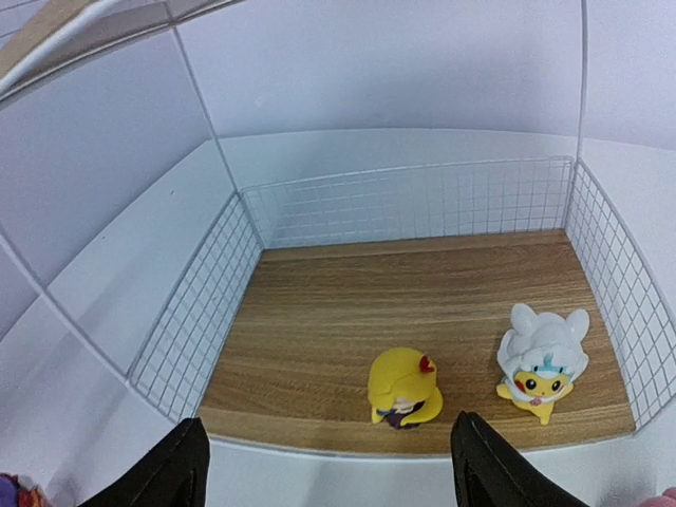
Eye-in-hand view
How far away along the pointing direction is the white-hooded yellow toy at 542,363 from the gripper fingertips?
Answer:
The white-hooded yellow toy at 542,363 is 4.4 cm ahead.
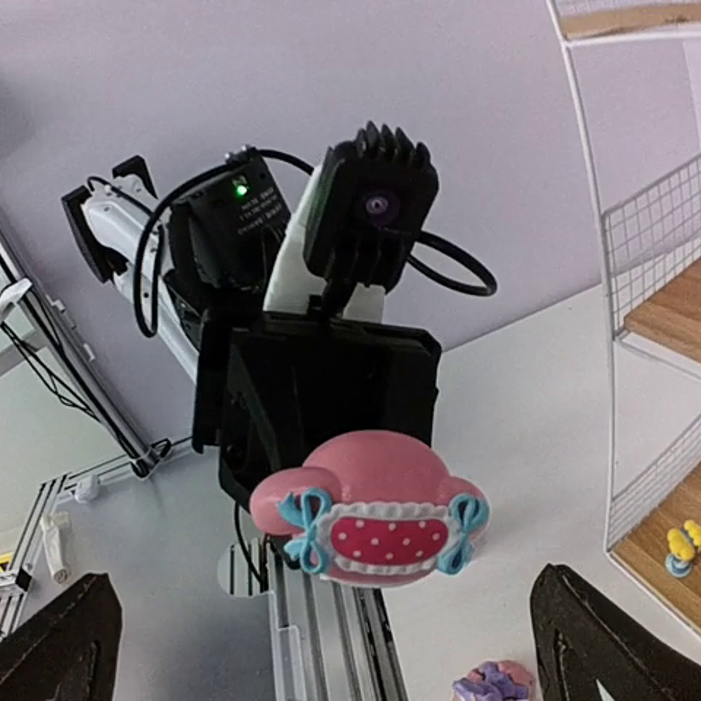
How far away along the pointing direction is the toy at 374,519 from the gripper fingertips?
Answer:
The toy at 374,519 is 1.4 cm ahead.
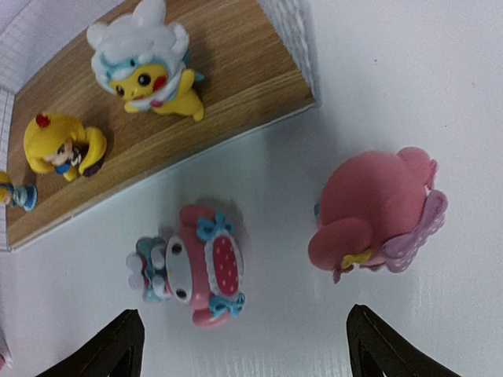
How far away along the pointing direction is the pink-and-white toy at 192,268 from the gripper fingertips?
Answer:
The pink-and-white toy at 192,268 is 2.0 cm ahead.
